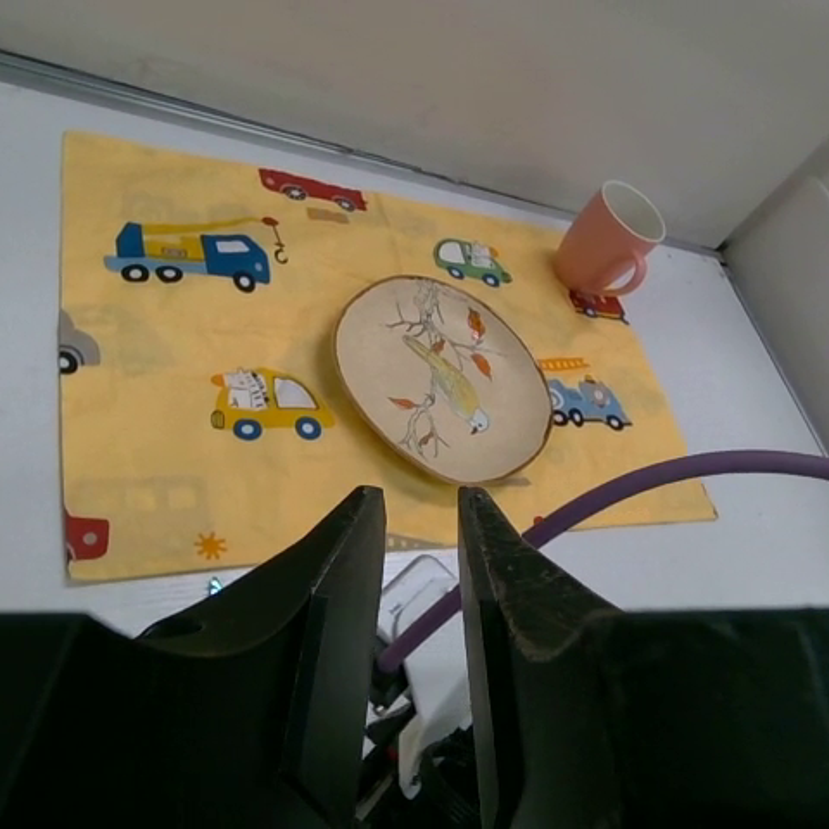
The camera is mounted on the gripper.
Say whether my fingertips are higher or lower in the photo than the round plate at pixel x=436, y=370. lower
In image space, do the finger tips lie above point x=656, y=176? no
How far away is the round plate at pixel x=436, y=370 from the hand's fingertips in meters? 0.421 meters
